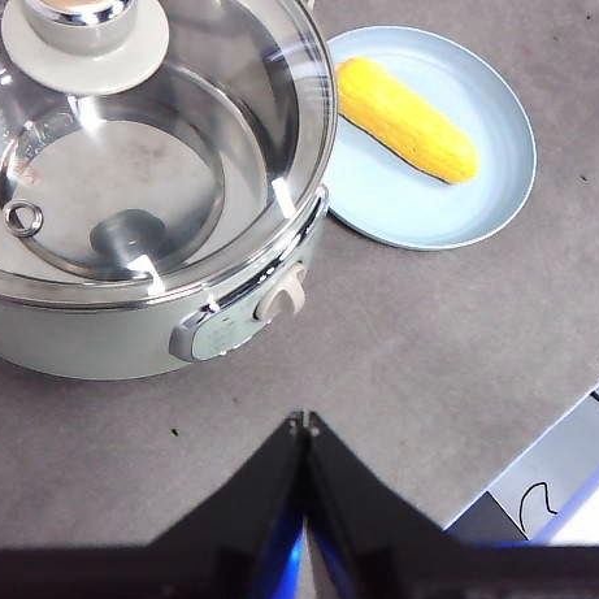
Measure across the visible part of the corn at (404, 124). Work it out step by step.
Physical size ~ 4.4 cm
Endpoints: (387, 146), (423, 100)
Size in the image = sqrt((423 - 387)**2 + (146 - 100)**2) = 58 px
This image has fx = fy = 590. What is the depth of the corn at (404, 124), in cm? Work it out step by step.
Distance = focal length * physical size / size in the image = 590 * 4.4 / 58 = 44.8 cm
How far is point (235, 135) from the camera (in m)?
0.383
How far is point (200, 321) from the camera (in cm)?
28.4
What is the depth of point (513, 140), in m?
0.469
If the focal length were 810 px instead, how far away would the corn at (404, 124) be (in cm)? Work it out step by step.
Distance = focal length * physical size / size in the image = 810 * 4.4 / 58 = 61.4 cm
